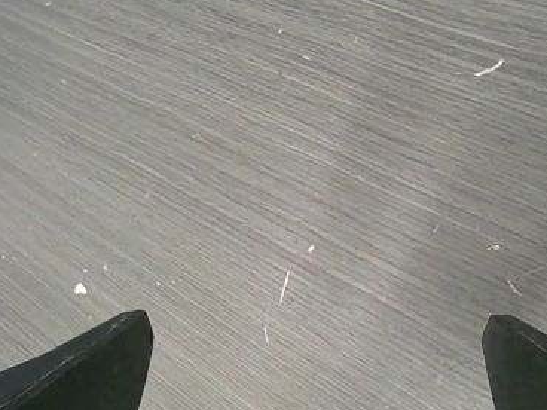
By my estimate, the surface at (243, 216) is 30 centimeters from the camera.
The extra depth of the surface at (88, 223) over the surface at (222, 61) is 6 centimeters.
How much farther the surface at (51, 277) is than the surface at (409, 336) from the camera: 14 centimeters.
